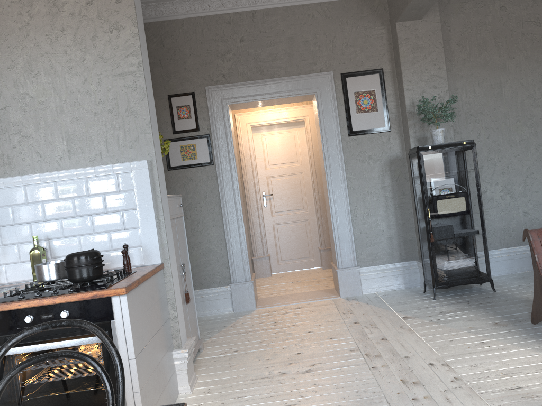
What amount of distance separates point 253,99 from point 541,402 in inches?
147

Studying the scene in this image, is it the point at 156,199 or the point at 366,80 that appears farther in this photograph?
the point at 366,80

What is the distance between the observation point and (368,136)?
197 inches

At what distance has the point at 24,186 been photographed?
9.60 feet

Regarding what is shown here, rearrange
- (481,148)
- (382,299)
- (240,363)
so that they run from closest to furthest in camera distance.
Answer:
(240,363), (382,299), (481,148)

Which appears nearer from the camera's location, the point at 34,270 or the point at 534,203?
the point at 34,270

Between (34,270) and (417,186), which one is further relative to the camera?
(417,186)

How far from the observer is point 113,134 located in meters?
2.97

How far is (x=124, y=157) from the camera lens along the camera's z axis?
9.77 feet

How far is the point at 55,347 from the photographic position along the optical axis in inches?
86.9

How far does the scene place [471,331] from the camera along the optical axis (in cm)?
348

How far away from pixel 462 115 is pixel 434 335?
2609mm

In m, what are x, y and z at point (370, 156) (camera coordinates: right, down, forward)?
(0.85, -0.50, 5.02)

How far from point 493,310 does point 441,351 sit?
100cm

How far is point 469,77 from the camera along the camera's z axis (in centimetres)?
504

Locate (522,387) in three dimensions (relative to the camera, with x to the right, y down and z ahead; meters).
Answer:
(1.24, 0.99, 2.52)

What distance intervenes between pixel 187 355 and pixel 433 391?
4.93 feet

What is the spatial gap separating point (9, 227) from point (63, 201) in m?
0.37

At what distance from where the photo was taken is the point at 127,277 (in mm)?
2555

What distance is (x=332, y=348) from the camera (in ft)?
11.4

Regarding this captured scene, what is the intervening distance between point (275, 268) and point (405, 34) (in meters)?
3.76

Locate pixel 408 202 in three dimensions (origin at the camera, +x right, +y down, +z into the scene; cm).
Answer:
(126, 0, 505)

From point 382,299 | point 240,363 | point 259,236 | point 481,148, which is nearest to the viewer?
point 240,363
